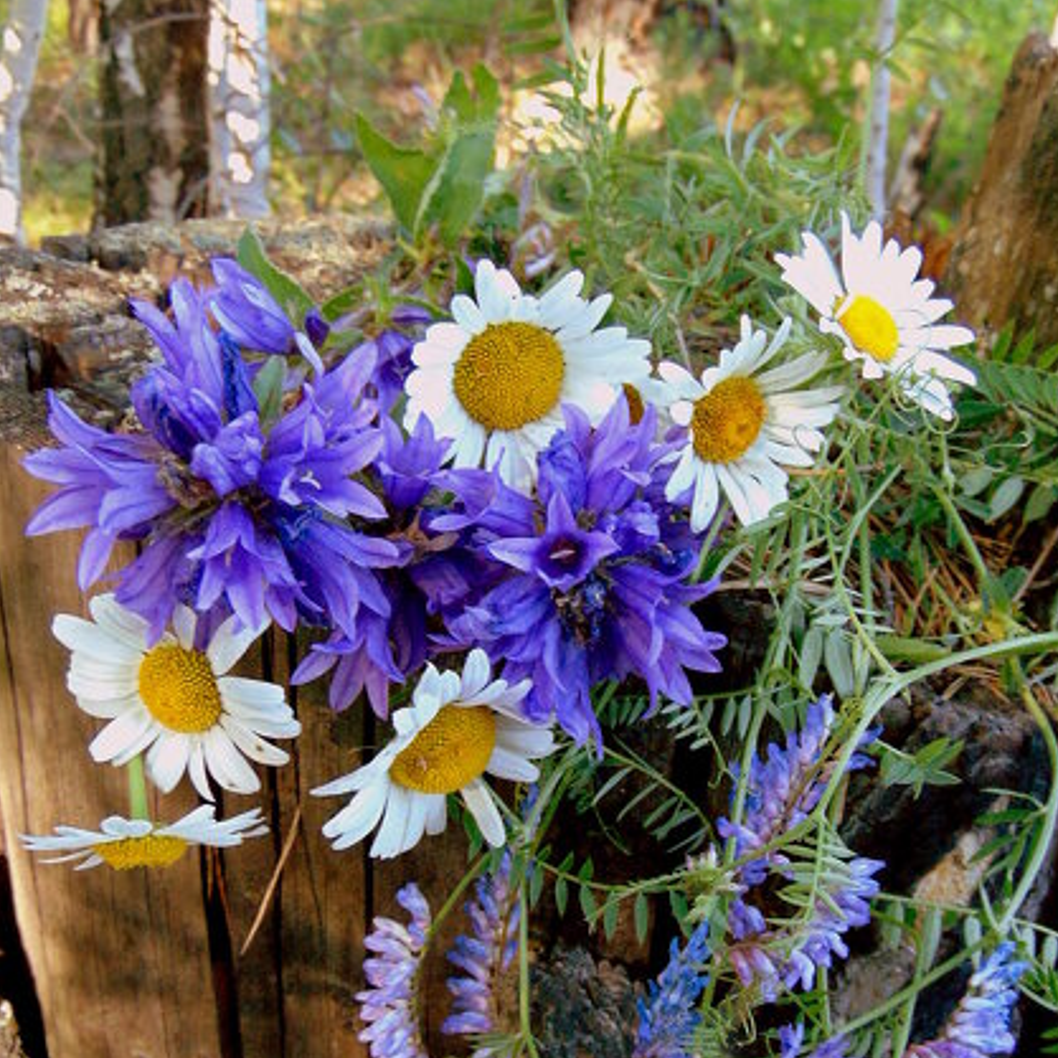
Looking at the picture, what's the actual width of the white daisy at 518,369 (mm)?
44 mm
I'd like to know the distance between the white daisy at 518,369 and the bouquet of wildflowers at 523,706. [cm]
6.3 cm
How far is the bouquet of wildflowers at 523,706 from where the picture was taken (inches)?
13.6 in
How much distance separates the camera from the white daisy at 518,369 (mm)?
349 mm
